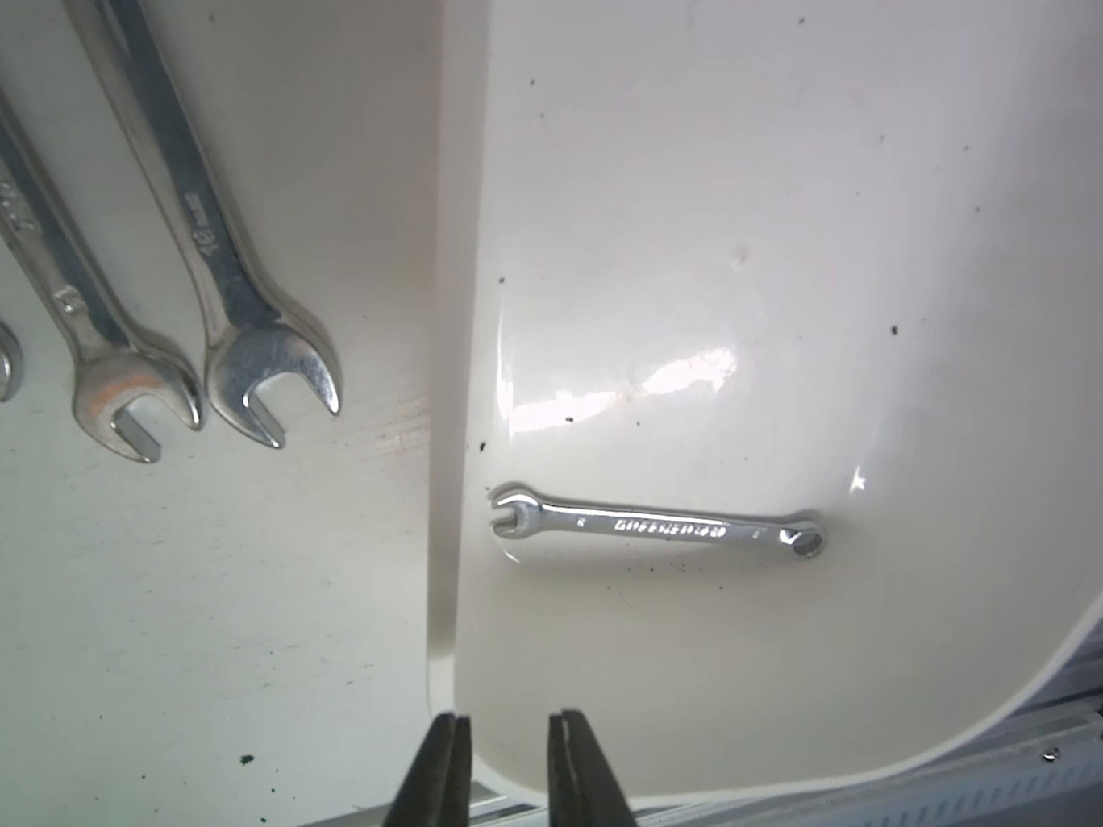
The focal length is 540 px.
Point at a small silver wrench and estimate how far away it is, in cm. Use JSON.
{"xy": [792, 535], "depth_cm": 18.6}
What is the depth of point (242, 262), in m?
0.13
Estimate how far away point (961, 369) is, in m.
0.16
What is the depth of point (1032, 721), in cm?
27.6
